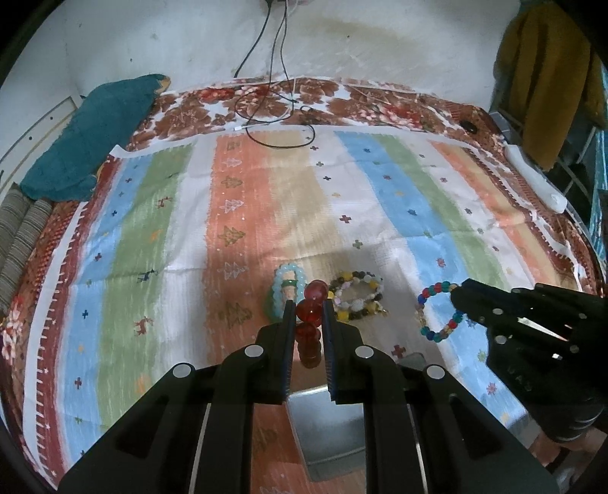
Q1. Using depth, how far is pixel (122,314) from pixel (216,325)?
A) 9.6 centimeters B) 15.6 centimeters
A1. B

Q2. Is pixel (333,302) less than 62 centimeters out from the lens?
A) Yes B) No
A2. A

Q3. Now determine: pixel (484,211) or pixel (216,325), which is farther from the camera?
A) pixel (216,325) B) pixel (484,211)
A3. B

Q4. From where this photo was taken, how far away is pixel (420,104)?
A) 385.9 centimeters B) 76.8 centimeters C) 225.3 centimeters D) 131.5 centimeters
A4. B

Q5. 20 centimeters — is pixel (160,160) closer than that to the camera?
A) No B) Yes
A5. A

